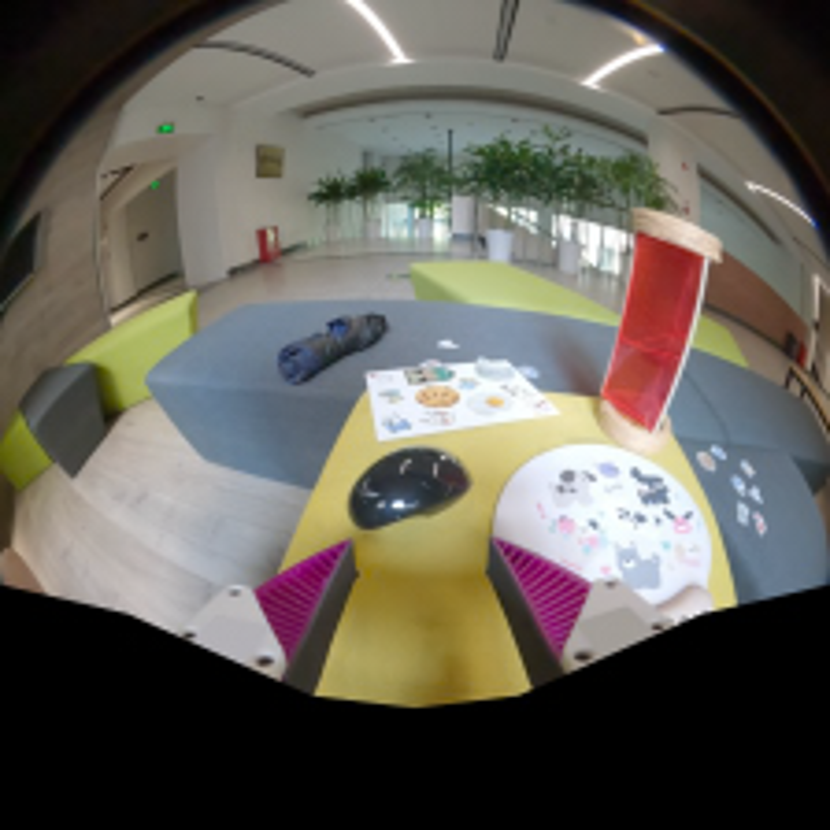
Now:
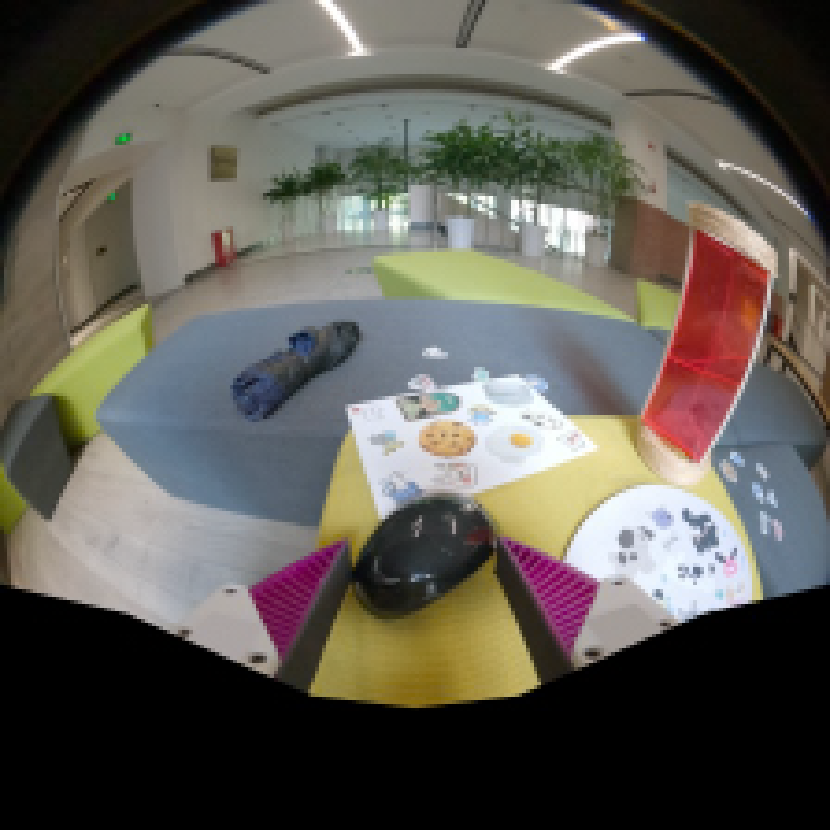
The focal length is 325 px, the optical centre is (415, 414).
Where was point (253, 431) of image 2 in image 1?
[292, 392]
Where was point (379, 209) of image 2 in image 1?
[423, 217]
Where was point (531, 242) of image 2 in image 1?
[567, 258]
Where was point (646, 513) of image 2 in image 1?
[593, 463]
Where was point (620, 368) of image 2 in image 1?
hidden
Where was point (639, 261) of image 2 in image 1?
hidden
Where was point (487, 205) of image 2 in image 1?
[528, 220]
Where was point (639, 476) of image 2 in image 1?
[593, 437]
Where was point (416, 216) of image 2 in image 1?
[458, 227]
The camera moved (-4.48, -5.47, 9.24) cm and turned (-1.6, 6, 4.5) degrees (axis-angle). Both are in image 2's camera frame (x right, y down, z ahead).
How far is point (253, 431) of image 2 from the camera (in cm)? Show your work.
In image 1: (292, 392)
Lens distortion: too large to triangulate
Depth by eye ≈ 39.5 cm
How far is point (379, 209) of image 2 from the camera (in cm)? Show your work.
In image 1: (423, 217)
Lens distortion: too large to triangulate
Depth by eye ≈ 469.4 cm
